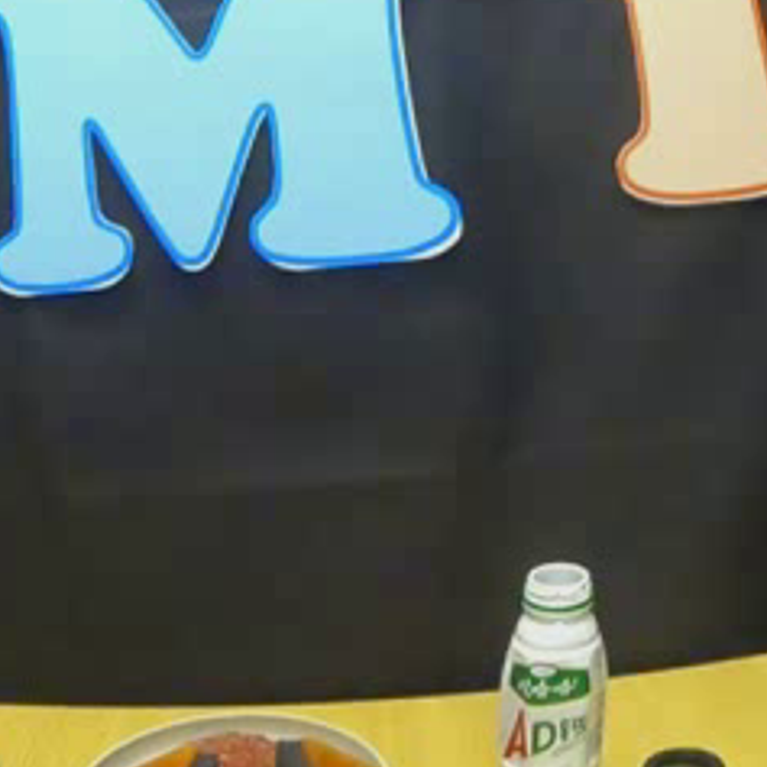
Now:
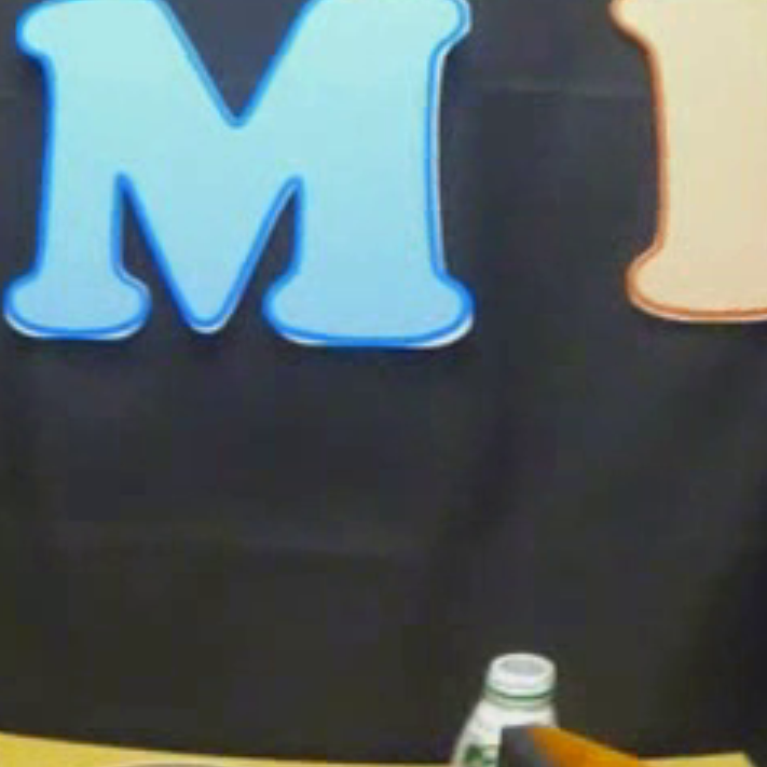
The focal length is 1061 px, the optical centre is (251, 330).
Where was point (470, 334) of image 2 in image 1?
[463, 242]
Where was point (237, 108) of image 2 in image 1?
[197, 42]
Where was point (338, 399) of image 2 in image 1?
[337, 324]
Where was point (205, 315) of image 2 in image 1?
[191, 253]
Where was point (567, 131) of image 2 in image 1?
[535, 27]
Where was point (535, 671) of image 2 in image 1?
[571, 581]
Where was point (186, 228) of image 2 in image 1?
[161, 168]
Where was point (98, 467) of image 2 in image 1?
[106, 421]
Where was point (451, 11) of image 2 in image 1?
out of view
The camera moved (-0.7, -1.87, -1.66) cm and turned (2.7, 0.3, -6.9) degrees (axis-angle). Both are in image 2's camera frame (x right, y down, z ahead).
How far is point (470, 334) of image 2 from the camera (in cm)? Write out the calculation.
Same point in image 1: (463, 242)
Lens distortion: too large to triangulate
Depth by eye ≈ 75.3 cm
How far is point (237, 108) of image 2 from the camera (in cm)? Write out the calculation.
Same point in image 1: (197, 42)
Lens distortion: too large to triangulate
Depth by eye ≈ 76.1 cm
